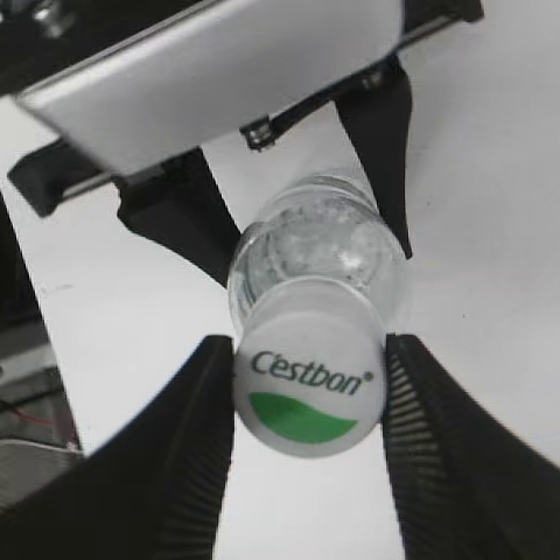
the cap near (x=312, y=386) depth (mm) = 109
